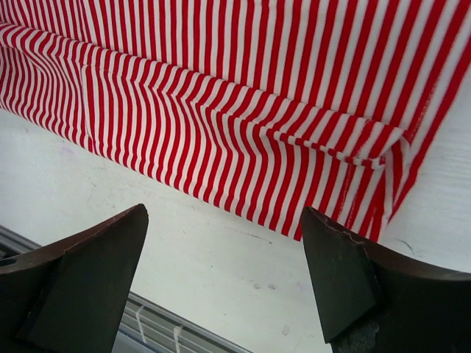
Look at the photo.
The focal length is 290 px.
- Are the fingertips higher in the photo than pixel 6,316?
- yes
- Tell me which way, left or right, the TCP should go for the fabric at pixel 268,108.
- right
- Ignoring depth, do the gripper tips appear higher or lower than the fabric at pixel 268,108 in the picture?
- lower
